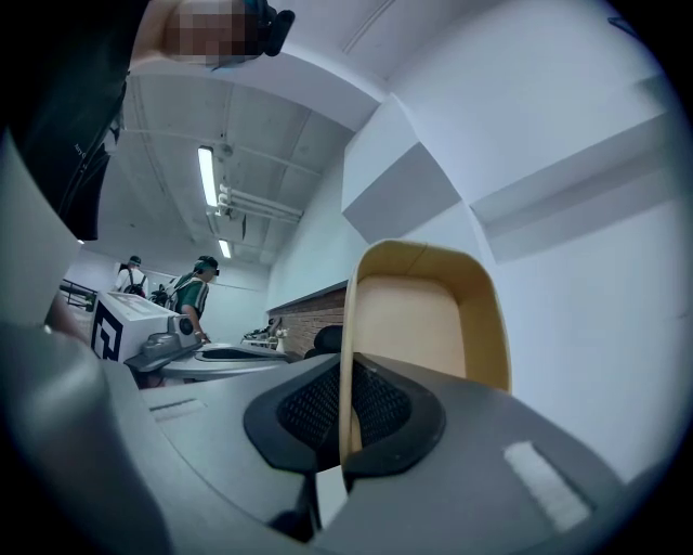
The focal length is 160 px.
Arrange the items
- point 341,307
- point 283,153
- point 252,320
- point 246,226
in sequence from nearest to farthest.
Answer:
point 341,307 → point 283,153 → point 246,226 → point 252,320

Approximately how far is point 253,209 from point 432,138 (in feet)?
8.59

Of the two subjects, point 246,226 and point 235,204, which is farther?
point 246,226

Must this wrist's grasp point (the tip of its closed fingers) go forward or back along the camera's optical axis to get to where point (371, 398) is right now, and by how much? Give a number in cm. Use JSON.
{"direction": "back", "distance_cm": 2.8}

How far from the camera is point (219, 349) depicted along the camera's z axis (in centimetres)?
12.8

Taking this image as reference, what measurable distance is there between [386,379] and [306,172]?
2627 millimetres

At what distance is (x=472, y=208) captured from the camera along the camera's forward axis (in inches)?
15.52

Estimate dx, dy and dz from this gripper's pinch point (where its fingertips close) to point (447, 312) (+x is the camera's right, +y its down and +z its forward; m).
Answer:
(0.106, -0.013, 0.039)

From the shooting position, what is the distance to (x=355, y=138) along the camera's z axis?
0.75 meters

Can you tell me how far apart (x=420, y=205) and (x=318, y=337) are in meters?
0.84

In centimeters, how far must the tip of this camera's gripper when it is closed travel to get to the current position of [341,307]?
115.6

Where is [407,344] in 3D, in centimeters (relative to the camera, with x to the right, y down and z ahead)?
(5.4, 6.4, 13.5)

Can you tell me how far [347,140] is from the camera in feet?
5.42

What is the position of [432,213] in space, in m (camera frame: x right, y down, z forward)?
(0.268, -0.189, 0.467)

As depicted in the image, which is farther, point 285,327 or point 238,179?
point 285,327

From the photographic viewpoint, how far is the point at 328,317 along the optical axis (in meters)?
1.42

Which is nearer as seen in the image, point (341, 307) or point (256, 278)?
point (341, 307)

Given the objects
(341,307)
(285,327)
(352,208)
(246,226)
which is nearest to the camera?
(352,208)

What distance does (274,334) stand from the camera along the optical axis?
308.0cm

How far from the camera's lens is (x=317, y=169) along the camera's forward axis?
2084mm

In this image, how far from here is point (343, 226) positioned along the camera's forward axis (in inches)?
45.15

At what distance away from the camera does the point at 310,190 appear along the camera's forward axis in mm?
2440

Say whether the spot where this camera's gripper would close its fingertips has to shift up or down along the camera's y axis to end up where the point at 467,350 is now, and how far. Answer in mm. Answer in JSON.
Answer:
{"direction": "down", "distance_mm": 25}

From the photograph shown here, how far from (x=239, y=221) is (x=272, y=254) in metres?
1.75

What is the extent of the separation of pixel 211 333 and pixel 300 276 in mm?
4303

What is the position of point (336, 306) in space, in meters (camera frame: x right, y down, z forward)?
(-0.094, 0.274, 1.323)

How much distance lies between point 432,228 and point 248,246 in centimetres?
480.8
